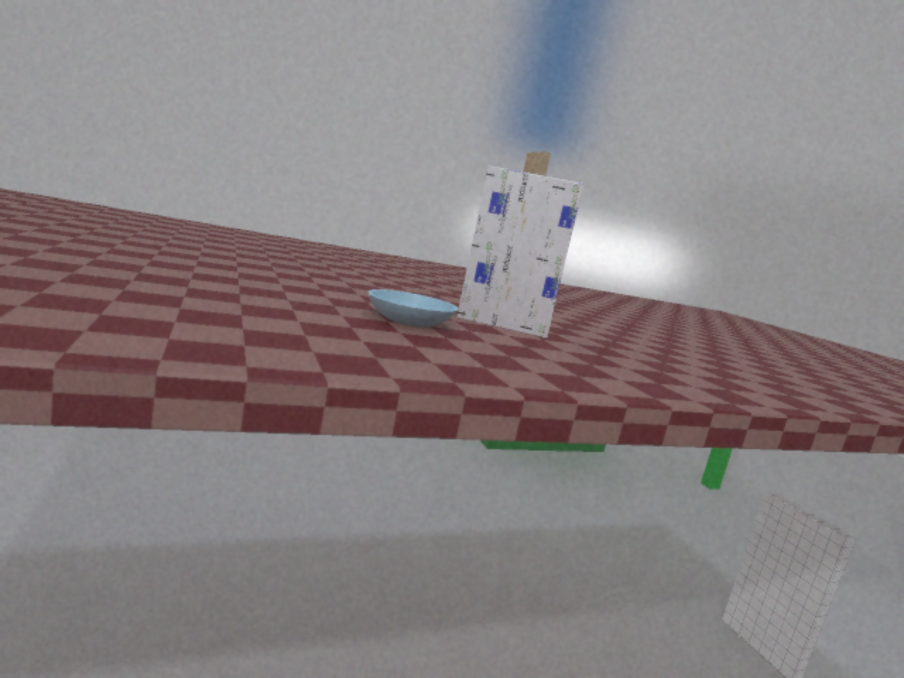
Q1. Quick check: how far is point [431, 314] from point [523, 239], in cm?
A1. 14 centimeters.

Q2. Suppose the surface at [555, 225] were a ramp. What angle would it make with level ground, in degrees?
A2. 90 degrees.

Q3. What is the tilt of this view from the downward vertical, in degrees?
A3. 78 degrees.

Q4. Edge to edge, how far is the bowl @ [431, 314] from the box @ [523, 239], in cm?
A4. 4 centimeters.

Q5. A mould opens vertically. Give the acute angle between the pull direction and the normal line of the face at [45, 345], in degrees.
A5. 0 degrees.

